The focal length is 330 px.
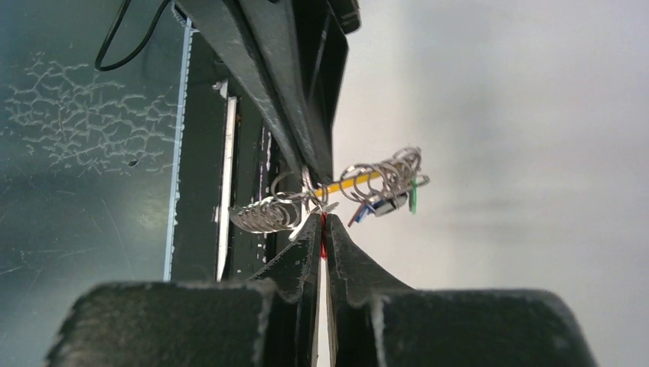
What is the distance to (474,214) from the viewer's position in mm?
347

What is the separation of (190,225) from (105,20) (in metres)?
0.328

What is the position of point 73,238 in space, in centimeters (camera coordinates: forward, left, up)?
(42.4, 33.0, -7.2)

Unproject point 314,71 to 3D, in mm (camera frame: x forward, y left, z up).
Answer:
(146, 6, 50)

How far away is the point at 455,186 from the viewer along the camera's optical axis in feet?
1.163

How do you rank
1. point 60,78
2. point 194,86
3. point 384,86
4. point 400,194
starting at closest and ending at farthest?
point 400,194, point 384,86, point 194,86, point 60,78

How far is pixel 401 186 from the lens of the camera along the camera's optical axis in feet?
0.524

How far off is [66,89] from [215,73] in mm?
227

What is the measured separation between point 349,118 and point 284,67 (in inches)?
10.37

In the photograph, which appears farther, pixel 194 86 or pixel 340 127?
pixel 194 86

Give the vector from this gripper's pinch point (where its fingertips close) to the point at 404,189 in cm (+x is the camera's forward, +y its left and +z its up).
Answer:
(1.3, -4.0, 1.4)

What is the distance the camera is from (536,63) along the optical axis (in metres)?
0.357

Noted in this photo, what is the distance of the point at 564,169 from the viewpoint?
0.337 metres

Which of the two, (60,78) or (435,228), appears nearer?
(435,228)

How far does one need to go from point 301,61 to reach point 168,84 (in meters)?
0.367

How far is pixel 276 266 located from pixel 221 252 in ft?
1.056

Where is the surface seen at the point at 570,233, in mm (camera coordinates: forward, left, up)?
(328, -245, -50)

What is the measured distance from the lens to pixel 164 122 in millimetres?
423

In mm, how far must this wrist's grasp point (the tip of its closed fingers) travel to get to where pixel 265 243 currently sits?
246

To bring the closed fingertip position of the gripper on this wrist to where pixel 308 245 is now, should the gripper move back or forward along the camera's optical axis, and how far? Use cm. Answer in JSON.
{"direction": "back", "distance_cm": 4.3}

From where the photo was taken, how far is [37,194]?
1.453 feet

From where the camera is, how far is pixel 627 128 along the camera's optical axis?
33.1 cm

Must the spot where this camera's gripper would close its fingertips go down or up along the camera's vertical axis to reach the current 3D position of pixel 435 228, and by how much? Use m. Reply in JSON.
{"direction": "down", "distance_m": 0.031}

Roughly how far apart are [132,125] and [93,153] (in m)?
0.066

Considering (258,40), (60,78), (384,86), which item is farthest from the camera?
(60,78)

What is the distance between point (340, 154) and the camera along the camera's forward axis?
38.3 cm

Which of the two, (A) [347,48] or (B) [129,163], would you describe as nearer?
(A) [347,48]
